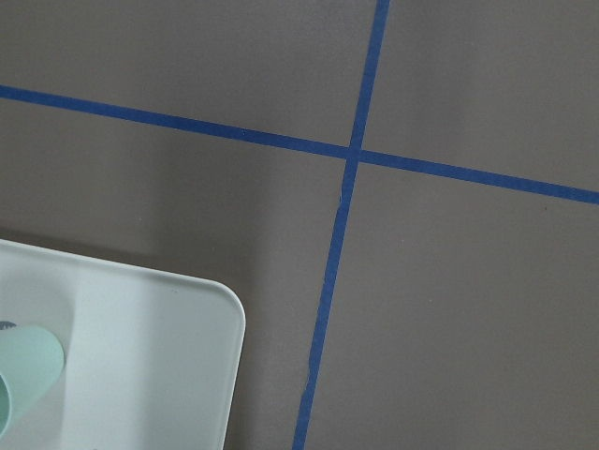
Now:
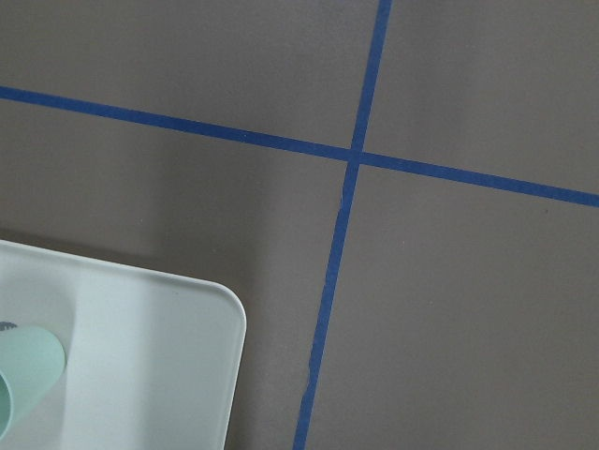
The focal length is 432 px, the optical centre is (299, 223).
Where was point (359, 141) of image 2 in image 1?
[358, 138]
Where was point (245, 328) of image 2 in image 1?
[244, 327]
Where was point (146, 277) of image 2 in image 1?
[145, 275]
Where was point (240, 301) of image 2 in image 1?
[239, 299]
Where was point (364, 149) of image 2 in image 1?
[363, 147]
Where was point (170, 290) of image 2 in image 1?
[169, 288]
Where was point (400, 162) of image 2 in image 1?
[399, 160]
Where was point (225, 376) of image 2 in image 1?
[224, 375]
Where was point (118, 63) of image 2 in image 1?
[116, 61]
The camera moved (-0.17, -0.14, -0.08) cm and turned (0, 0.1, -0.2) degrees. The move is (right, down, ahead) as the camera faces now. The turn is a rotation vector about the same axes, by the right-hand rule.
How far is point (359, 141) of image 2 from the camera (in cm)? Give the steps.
In image 1: (358, 138)
Lens distortion: small
With the camera's turn undone = (358, 138) rotated by (0, -0.1, 0.2) degrees = (358, 138)
Disparity in y = 138 - 141 = -3 px, too small to triangulate
Depth by eye ≈ 35.9 cm
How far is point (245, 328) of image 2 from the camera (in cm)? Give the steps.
In image 1: (244, 327)
Lens distortion: small
With the camera's turn undone = (244, 327) rotated by (0, -0.1, 0.2) degrees = (243, 327)
Disparity in x = 243 - 245 = -2 px, too small to triangulate
Depth by eye ≈ 36.3 cm
